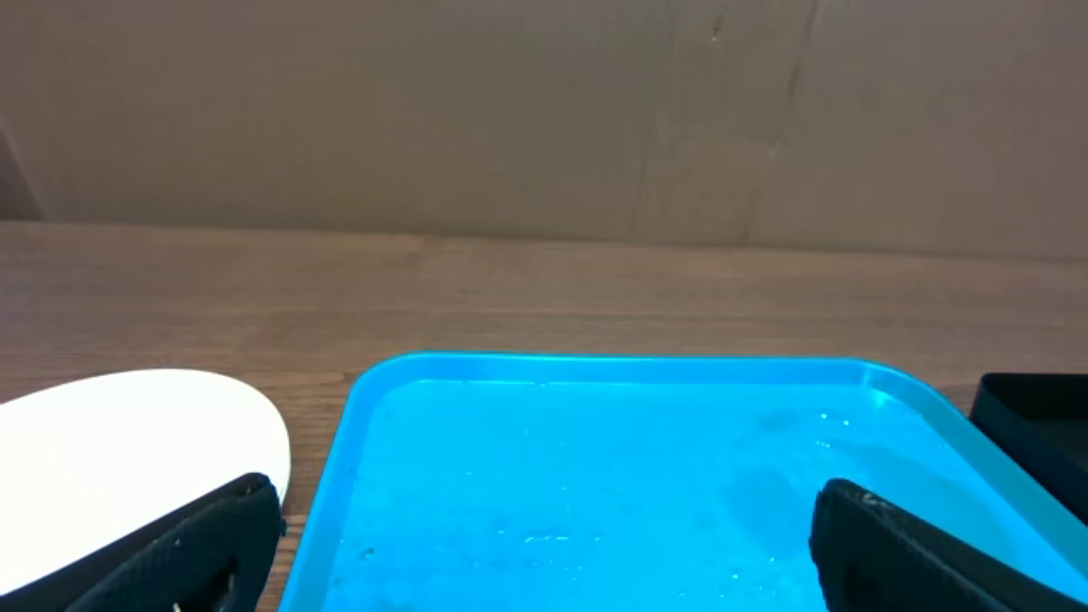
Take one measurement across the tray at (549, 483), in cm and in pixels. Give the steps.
True size ≈ 40.0 cm
Edge pixels: (320, 482), (1036, 482)
Apparent size = 1036 − 320 = 716 px
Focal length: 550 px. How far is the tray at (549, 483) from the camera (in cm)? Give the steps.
Depth = focal length × true size ÷ apparent size = 550 × 40.0 ÷ 716 = 30.7 cm
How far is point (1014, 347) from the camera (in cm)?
47.5
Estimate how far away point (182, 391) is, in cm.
32.7
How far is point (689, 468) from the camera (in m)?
0.325
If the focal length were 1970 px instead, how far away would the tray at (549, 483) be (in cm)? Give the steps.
Depth = focal length × true size ÷ apparent size = 1970 × 40.0 ÷ 716 = 110.1 cm
